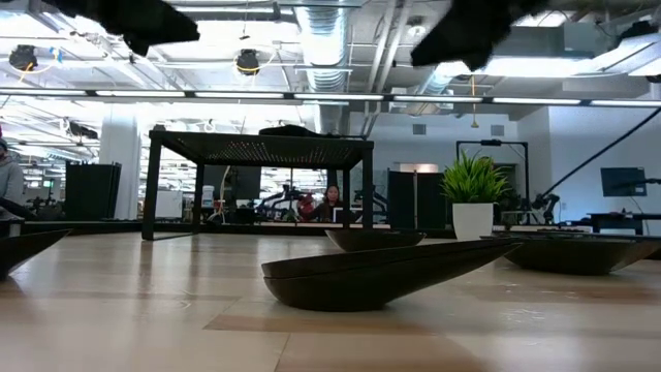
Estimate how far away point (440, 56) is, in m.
0.368
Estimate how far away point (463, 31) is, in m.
0.331
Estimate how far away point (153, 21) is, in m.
0.371
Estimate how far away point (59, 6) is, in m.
0.371
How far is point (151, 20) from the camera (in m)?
0.370
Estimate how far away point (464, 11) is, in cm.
33.5
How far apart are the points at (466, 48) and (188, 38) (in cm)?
32.8
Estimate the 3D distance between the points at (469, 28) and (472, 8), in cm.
2.0
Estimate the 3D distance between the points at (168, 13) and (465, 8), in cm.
31.9
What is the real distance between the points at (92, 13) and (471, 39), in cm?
39.9
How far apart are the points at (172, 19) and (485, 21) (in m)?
0.333
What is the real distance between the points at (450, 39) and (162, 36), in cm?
33.6
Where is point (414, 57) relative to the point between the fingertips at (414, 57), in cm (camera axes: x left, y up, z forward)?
-0.2, 0.3, 0.8
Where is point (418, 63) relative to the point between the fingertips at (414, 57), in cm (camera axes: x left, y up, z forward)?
-0.6, -0.4, 0.6
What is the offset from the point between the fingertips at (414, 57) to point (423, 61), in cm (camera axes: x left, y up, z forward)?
-1.2, -0.2, 0.5
